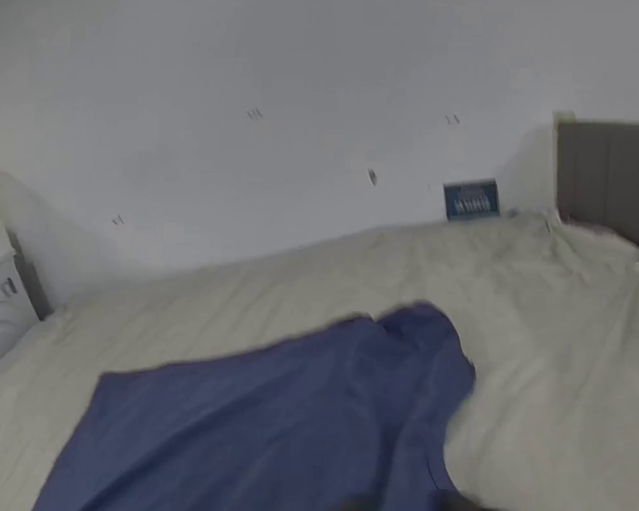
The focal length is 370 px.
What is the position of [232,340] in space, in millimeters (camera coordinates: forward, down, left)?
(666, 152, 165)

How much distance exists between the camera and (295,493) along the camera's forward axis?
0.316m

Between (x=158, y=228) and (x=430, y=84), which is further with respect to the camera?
(x=158, y=228)

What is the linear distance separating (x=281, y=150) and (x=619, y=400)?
1135 millimetres

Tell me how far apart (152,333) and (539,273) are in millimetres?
846

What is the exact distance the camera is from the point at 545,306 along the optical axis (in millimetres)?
497

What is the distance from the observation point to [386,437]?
0.352 m

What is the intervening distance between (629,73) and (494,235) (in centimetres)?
86.5

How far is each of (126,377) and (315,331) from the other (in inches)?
15.46

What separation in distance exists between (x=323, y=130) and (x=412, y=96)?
0.976ft

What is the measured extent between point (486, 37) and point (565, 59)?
0.901ft

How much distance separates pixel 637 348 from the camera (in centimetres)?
34.3

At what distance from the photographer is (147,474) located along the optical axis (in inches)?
15.30

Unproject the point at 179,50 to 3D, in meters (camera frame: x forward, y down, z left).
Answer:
(1.132, -0.723, 0.514)

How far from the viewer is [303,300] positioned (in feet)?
2.477

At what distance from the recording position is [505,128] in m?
1.054

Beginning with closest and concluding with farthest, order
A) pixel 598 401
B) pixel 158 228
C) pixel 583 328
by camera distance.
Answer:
pixel 598 401 < pixel 583 328 < pixel 158 228

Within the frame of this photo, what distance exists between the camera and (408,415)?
36.9cm

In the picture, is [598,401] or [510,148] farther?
[510,148]

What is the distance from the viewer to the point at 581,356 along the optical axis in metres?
0.367

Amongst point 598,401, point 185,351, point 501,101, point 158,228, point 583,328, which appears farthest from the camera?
point 158,228

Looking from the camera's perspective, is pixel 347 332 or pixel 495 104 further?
pixel 495 104

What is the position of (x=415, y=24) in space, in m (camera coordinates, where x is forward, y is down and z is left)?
(1.005, -0.744, -0.247)
